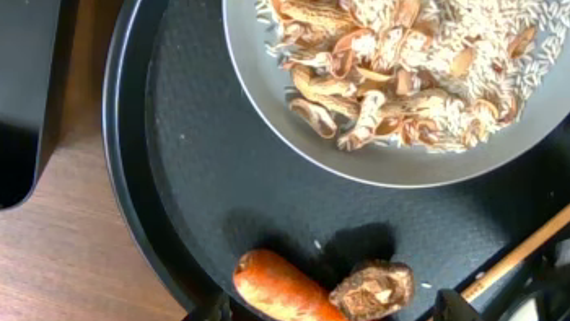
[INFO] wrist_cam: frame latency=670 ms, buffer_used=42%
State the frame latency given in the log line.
670 ms
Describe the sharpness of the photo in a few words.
Slightly soft and grainy
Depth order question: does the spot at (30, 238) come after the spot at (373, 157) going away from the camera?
Yes
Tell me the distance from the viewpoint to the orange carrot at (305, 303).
318 mm
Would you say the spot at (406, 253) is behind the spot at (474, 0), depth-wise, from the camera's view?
Yes
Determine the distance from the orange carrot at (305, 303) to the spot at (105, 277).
130 mm
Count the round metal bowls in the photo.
There is one round metal bowl.
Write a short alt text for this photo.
A carrot and a wrinkled brown item lie on a black round tray beside a metal bowl of shells and grains.
